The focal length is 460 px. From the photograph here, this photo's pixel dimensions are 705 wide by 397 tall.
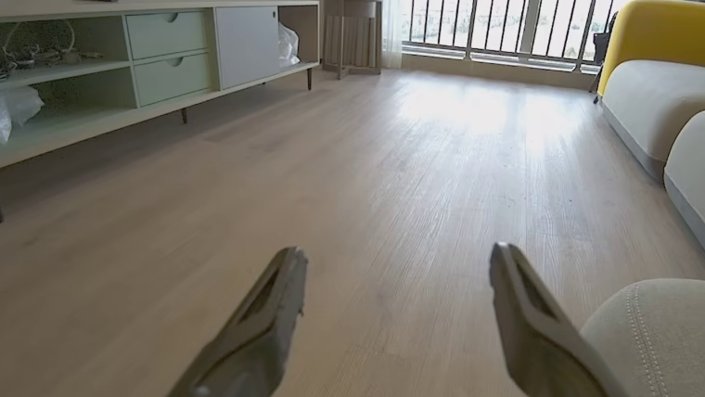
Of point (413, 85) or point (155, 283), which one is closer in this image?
point (155, 283)

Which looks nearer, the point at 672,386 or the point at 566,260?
the point at 672,386

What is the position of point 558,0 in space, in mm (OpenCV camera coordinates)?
(1534, -1472, 3258)

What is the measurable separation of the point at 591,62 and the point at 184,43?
2892mm

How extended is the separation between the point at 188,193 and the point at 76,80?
58.7cm

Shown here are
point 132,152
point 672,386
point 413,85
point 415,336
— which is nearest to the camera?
point 672,386

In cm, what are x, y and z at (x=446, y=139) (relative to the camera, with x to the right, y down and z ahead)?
(41.5, -25.6, 199.4)

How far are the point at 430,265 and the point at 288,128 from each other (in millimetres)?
1179

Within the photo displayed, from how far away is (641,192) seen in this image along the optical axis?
153.5 cm

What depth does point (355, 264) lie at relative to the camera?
3.618 ft

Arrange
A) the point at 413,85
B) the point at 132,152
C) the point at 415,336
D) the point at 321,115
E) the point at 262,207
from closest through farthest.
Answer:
1. the point at 415,336
2. the point at 262,207
3. the point at 132,152
4. the point at 321,115
5. the point at 413,85

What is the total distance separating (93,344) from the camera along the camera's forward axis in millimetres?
866

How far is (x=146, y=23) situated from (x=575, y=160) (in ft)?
5.422

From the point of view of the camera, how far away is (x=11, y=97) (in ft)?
4.222

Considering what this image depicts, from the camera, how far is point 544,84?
3.228 metres

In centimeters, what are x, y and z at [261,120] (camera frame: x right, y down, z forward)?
(-41.8, -36.1, 216.9)

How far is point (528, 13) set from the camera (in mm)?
3354

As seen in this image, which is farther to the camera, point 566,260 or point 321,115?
point 321,115

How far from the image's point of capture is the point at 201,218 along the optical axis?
1299 mm

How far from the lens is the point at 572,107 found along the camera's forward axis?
2.642 m

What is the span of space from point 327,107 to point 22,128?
137.4cm

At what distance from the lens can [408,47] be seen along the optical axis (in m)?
3.697

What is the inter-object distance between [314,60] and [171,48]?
118.1cm
